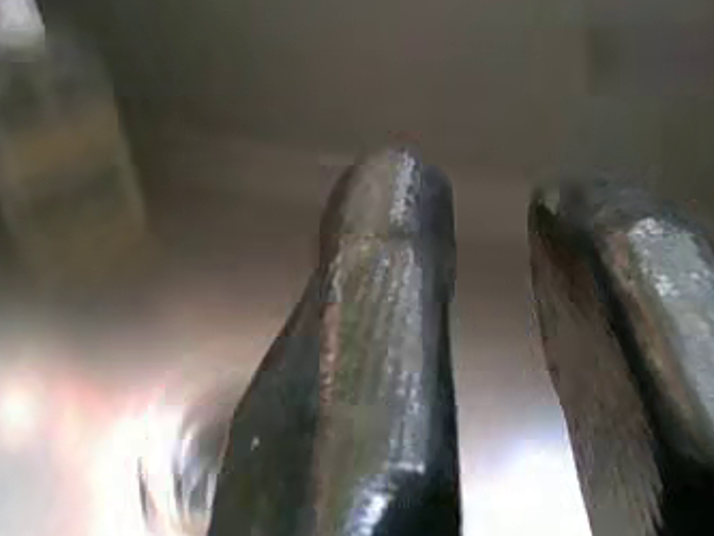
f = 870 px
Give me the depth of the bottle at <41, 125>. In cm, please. 46.6cm
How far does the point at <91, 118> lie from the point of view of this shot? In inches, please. 18.8in
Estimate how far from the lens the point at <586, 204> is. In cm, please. 8.1cm
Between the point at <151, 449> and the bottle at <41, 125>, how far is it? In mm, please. 181mm
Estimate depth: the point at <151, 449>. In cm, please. 44.5cm
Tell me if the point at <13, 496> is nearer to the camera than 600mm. Yes
